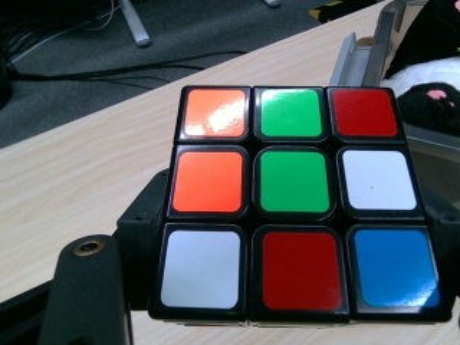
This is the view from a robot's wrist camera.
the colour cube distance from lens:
7.0 centimetres
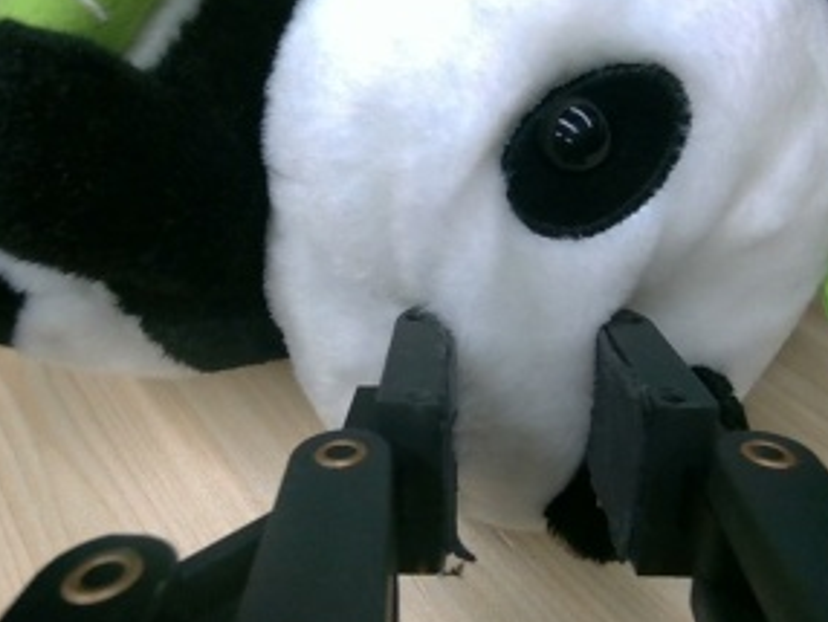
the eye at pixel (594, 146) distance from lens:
10.0 centimetres
